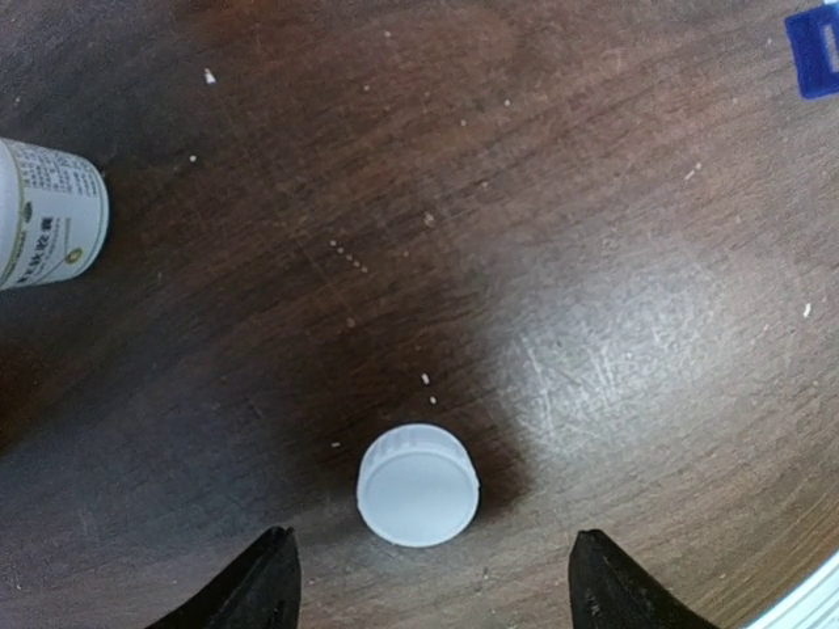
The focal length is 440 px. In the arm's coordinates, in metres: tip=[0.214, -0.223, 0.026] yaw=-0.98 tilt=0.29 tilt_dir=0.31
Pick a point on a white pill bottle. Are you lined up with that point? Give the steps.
White pill bottle: at (54, 195)
Going straight down, the gripper lands at: (433, 536)
Gap right in the picture ≈ -0.084 m
Gap up in the picture ≈ 0.083 m
Picture right, in the arm's axes = (cos(yaw), sin(yaw)) = (cos(-0.98), sin(-0.98)) = (0.557, -0.830)
Picture up, in the arm's axes = (-sin(yaw), cos(yaw)) = (0.830, 0.557)
Move = gap right · picture right + gap up · picture up = -0.084 · (0.557, -0.830) + 0.083 · (0.830, 0.557) = (0.022, 0.116) m
Target = tip + move = (0.214, -0.223) + (0.022, 0.116) = (0.236, -0.107) m
Distance to move = √(0.022² + 0.116²) = 0.118 m
Lined up (within 0.02 m)? 0.118 ≥ 0.02, so no
